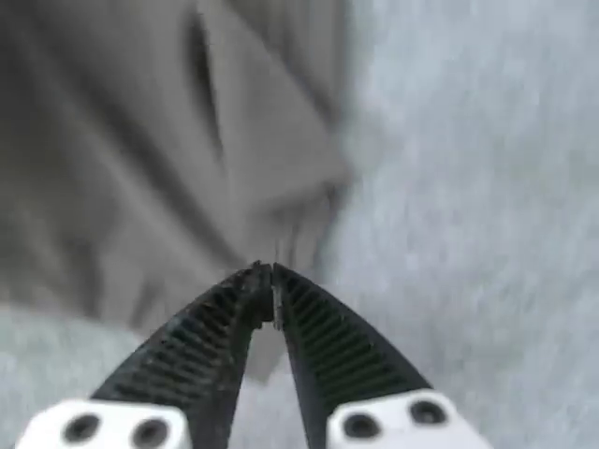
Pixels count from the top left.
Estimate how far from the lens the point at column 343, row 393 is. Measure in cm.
8.3 cm
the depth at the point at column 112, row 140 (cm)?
17.5 cm
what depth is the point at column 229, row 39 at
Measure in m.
0.165 m
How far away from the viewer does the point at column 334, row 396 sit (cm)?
8.3 cm
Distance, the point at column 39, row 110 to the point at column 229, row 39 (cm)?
8.2 cm
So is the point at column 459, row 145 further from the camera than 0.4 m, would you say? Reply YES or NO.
NO
